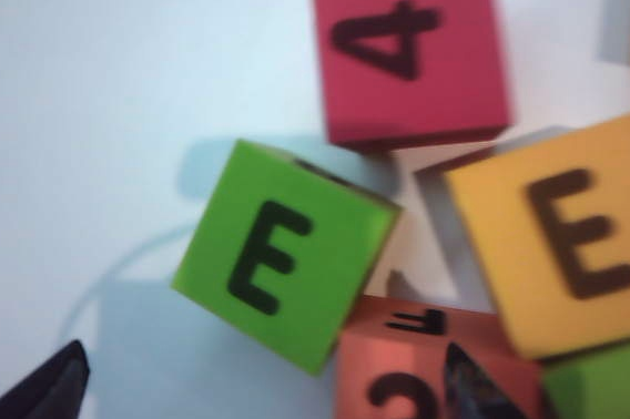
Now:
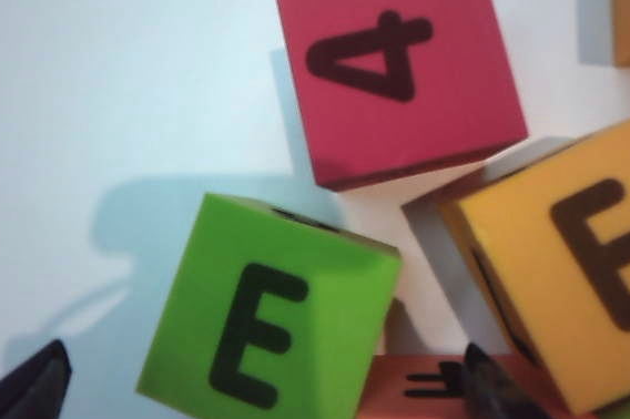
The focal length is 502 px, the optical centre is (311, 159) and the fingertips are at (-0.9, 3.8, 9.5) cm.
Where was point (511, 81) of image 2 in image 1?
[501, 72]
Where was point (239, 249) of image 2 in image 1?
[259, 188]
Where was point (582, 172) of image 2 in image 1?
[559, 159]
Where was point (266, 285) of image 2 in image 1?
[278, 219]
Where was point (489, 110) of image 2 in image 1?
[480, 96]
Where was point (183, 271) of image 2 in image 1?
[214, 199]
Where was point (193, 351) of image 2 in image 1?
[216, 263]
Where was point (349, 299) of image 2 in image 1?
[345, 240]
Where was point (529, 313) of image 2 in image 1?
[492, 272]
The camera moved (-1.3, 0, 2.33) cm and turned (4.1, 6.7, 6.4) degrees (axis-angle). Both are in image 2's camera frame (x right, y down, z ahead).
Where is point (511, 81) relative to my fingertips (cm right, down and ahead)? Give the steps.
Match in image 1: (501, 72)
Lens distortion: small
Corrected for the turn = (501, 72) rotated by (-4.1, -6.7, -6.4) degrees = (427, 95)
Shift in x = 427 - 511 = -84 px
Pixels from centre = 427 - 311 = 116 px
Depth = (focal length · move right - pixels from centre · move ahead) / shift = (502 · (-1.3) - 116 · 2.33) / (-84) = (-652.6 - 270.28) / (-84) = -922.88 / (-84) = 11.0 cm
Right of the camera = (x - centre x) · depth / focal length = (511 - 311) · 11.0 / 502 = 4.4 cm
Down from the camera = (y - centre y) · depth / focal length = (81 - 159) · 11.0 / 502 = -1.7 cm
From the fingertips = (right, down, depth) - fingertips = (4.4, -1.7, 11.0) - (-0.9, 3.8, 9.5) = (5.3, -5.5, 1.5) cm
If I closed now, would that point be between the fingertips? no
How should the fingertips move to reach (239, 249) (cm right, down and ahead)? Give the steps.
Match in image 1: (259, 188)
Lens distortion: small
Corrected for the turn = (259, 188) rotated by (-4.1, -6.7, -6.4) degrees = (204, 234)
Shift in x = 204 - 239 = -35 px
Pixels from centre = 204 - 311 = -107 px
Depth = (focal length · move right - pixels from centre · move ahead) / shift = (502 · (-1.3) - (-107) · 2.33) / (-35) = (-652.6 - (-249.31)) / (-35) = -403.29 / (-35) = 11.5 cm
Right of the camera = (x - centre x) · depth / focal length = (239 - 311) · 11.5 / 502 = -1.6 cm
Down from the camera = (y - centre y) · depth / focal length = (249 - 159) · 11.5 / 502 = 2.1 cm
From the fingertips = (right, down, depth) - fingertips = (-1.6, 2.1, 11.5) - (-0.9, 3.8, 9.5) = (-0.7, -1.7, 2.0) cm
If I closed now, would that point be between the fingertips? no
